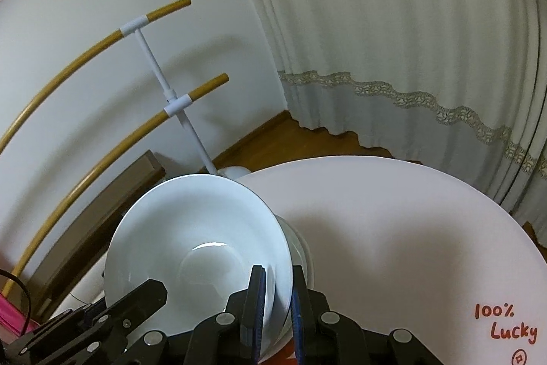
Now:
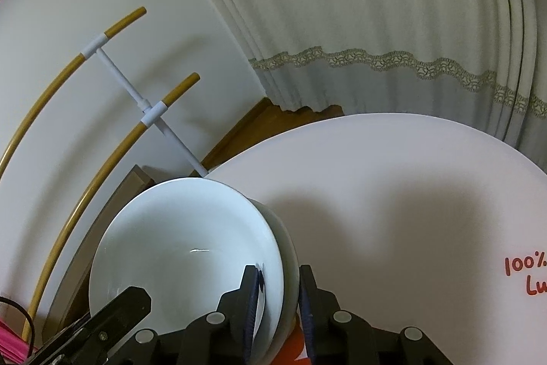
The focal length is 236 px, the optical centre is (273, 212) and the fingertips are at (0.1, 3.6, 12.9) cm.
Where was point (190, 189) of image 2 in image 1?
[211, 186]
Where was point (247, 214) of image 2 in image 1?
[263, 216]
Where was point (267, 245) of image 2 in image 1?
[279, 248]
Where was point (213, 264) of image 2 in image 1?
[224, 260]
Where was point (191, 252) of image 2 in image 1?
[204, 245]
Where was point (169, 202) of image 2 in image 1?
[188, 195]
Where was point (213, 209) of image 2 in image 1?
[230, 207]
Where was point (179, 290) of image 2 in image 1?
[189, 282]
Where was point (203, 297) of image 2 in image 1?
[212, 293]
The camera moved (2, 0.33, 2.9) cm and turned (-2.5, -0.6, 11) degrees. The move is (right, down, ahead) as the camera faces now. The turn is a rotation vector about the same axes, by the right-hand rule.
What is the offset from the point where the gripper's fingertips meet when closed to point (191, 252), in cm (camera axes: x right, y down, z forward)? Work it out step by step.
Match in image 1: (204, 245)
Lens distortion: too large to triangulate
Estimated depth ≈ 16.5 cm
Right of the camera ≈ -6.0 cm
Down from the camera ≈ 3.0 cm
From the fingertips = (right, down, depth) − fingertips = (-6.0, 3.0, 16.5) − (0.1, 3.6, 12.9) = (-6.1, -0.6, 3.6) cm
If I closed now, would that point be between the fingertips? no
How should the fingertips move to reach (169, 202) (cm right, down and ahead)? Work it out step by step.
Match in image 1: (188, 195)
Lens distortion: too large to triangulate
Estimated depth ≈ 15.1 cm
Right of the camera ≈ -7.1 cm
Down from the camera ≈ -0.7 cm
From the fingertips = (right, down, depth) − fingertips = (-7.1, -0.7, 15.1) − (0.1, 3.6, 12.9) = (-7.2, -4.3, 2.2) cm
If I closed now, would that point be between the fingertips? no
